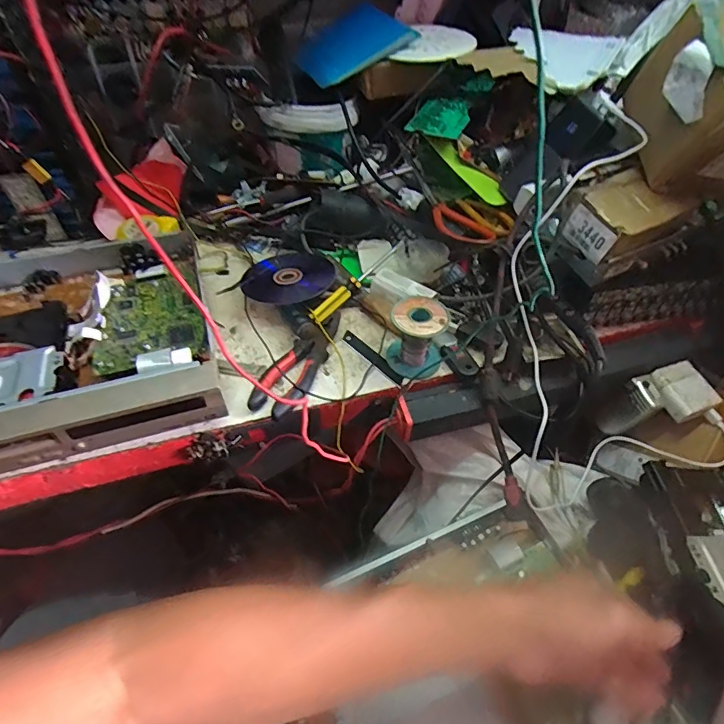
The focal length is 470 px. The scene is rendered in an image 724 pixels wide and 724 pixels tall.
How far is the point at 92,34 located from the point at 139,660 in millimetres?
742

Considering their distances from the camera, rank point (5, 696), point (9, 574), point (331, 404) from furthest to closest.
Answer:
point (9, 574) > point (331, 404) > point (5, 696)

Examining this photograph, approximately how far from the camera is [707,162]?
0.46 meters

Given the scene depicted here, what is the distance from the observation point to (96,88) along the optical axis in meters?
0.70

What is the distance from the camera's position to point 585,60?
57.6cm

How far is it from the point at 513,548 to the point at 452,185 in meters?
0.46

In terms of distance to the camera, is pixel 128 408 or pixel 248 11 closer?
pixel 128 408

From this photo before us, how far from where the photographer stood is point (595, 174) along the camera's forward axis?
1.805ft

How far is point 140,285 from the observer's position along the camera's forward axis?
555mm

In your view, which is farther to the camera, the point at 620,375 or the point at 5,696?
the point at 620,375

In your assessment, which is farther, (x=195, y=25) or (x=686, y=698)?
(x=195, y=25)

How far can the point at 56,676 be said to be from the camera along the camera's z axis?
0.25 metres

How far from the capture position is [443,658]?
1.054 feet

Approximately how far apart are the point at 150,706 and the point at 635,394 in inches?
21.77

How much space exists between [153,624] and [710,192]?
2.064ft

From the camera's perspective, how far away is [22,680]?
0.24 meters

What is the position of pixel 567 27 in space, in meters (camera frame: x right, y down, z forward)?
(0.277, -0.451, 0.631)

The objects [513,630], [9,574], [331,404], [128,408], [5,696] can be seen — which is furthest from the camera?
[9,574]

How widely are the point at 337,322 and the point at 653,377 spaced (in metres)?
0.38

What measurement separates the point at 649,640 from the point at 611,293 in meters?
0.34

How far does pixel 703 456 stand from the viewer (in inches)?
20.51

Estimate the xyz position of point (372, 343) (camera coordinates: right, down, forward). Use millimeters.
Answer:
(13, -22, 554)

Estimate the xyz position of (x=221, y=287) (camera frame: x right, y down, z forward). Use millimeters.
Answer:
(-183, -97, 611)
